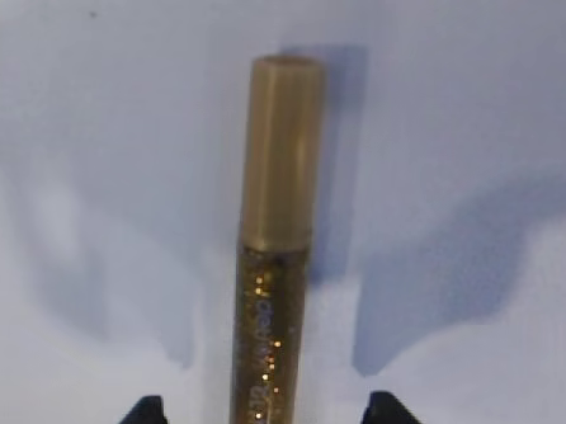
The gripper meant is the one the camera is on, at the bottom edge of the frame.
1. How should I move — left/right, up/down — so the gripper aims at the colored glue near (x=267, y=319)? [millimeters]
right: 1 mm and up: 17 mm
